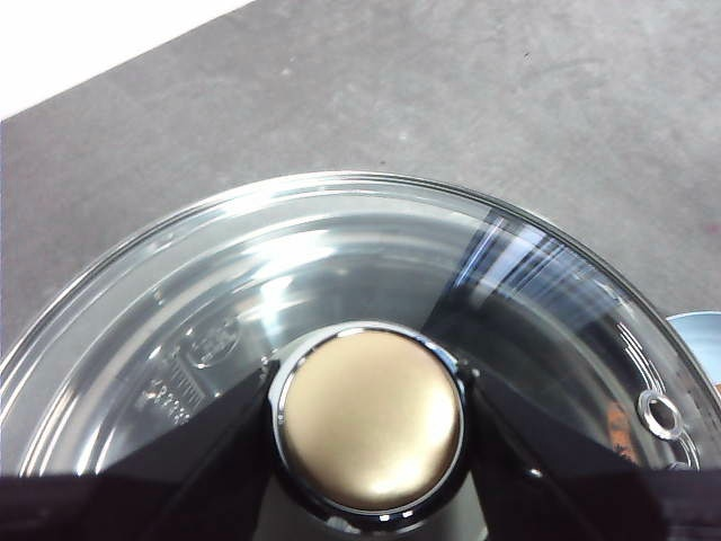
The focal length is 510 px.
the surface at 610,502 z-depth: 6 cm
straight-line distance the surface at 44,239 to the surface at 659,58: 60 cm
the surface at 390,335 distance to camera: 11 cm
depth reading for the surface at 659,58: 53 cm
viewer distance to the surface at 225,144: 46 cm
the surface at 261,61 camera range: 52 cm
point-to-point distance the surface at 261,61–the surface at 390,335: 48 cm
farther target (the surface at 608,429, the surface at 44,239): the surface at 44,239
